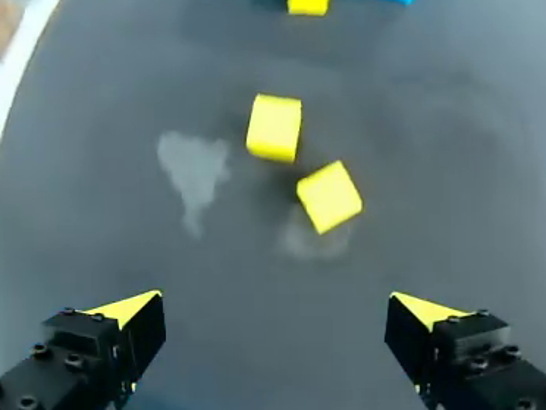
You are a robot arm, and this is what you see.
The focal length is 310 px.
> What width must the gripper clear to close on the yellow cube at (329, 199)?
around 0.032m
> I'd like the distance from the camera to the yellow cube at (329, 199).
around 0.184m
